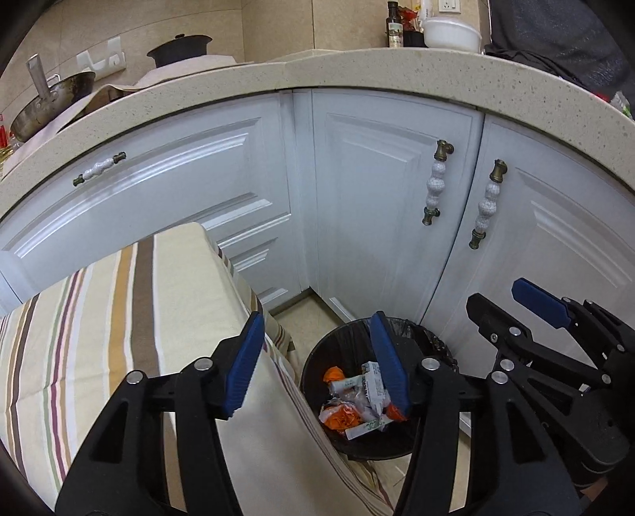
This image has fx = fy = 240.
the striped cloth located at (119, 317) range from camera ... 0.189 meters.
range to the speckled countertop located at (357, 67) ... 0.270 meters.
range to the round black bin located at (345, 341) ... 0.445 meters.
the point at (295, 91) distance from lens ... 0.445 meters.
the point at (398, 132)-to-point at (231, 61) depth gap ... 0.134 meters.
